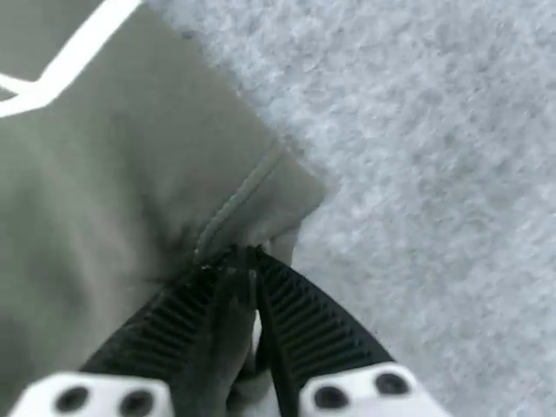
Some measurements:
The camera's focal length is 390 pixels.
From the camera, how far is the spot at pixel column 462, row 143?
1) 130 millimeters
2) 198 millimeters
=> 1) 130 millimeters
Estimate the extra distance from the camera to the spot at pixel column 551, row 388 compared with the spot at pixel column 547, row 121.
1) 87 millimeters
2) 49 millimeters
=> 2) 49 millimeters
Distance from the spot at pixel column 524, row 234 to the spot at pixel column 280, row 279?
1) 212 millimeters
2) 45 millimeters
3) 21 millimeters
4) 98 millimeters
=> 4) 98 millimeters
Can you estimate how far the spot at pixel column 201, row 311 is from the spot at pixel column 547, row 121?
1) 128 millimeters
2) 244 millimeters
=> 1) 128 millimeters
